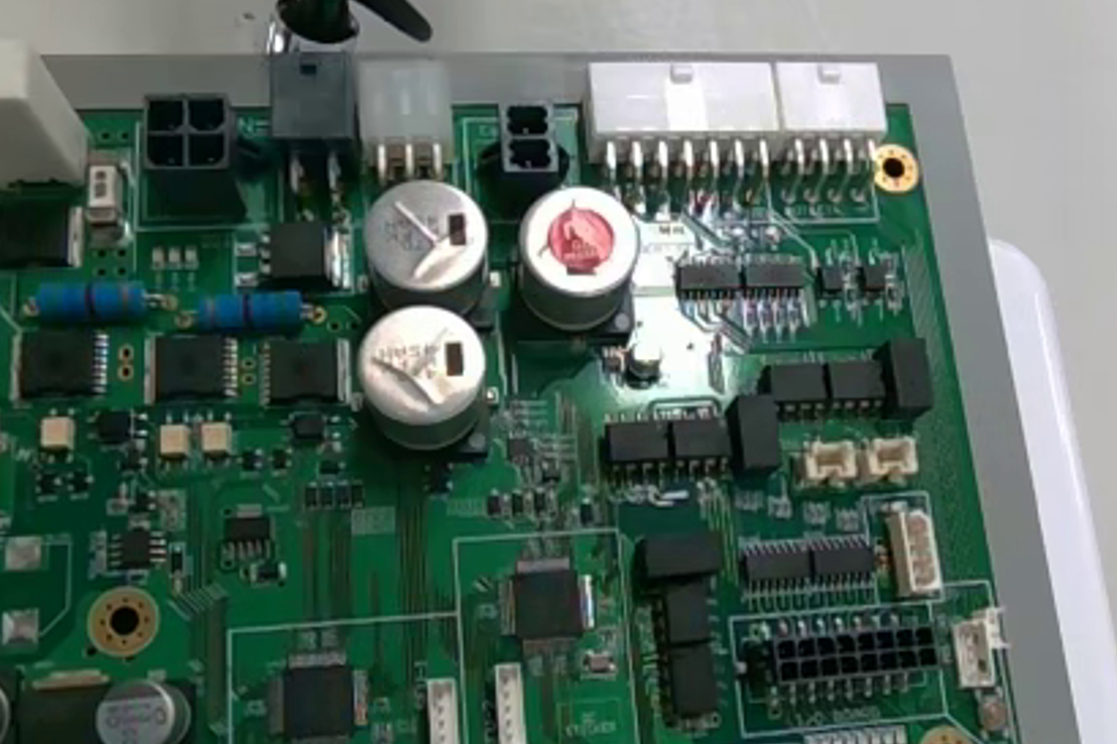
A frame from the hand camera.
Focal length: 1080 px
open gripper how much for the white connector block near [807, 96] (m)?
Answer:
0.018 m, roughly.
